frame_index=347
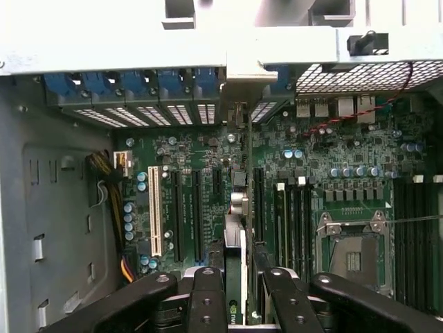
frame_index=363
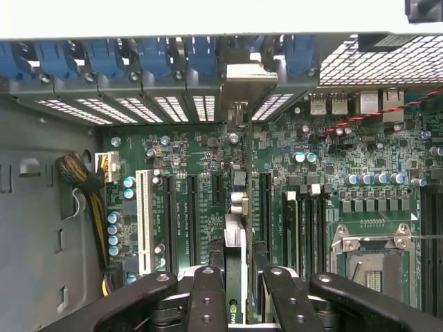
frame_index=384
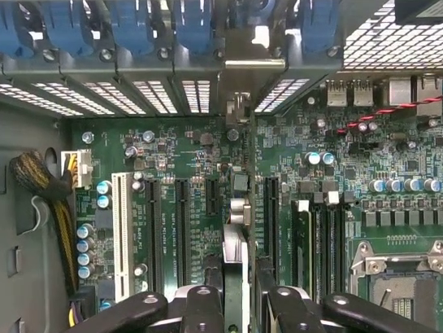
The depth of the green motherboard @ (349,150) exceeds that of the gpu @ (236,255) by 8.7 centimeters.
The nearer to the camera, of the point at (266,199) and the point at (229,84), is the point at (229,84).
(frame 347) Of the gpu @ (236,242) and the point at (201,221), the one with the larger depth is the point at (201,221).
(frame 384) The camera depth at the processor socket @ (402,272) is 22.8 centimeters.
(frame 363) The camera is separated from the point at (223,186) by 23.4 centimeters.
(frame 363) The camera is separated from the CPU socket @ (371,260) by 23.7 centimeters.
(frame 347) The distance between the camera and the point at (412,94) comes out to 25.0 centimeters.
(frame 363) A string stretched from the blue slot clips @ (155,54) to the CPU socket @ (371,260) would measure 23.9 centimeters.
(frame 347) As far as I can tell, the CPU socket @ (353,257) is 27.6 centimeters from the camera.
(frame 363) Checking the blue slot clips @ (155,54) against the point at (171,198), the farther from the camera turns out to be the point at (171,198).
